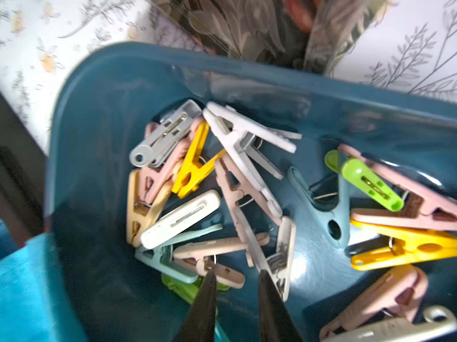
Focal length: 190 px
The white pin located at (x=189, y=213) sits five inches from the camera.
